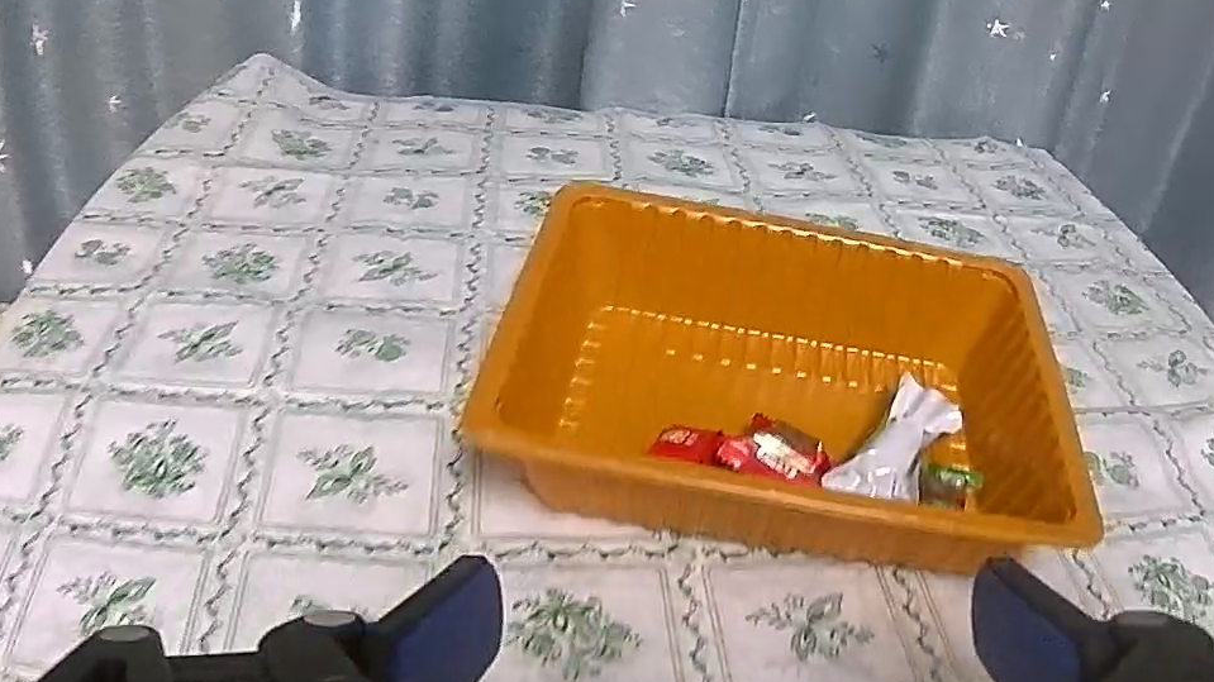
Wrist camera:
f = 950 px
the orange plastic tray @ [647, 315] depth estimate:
0.547 meters
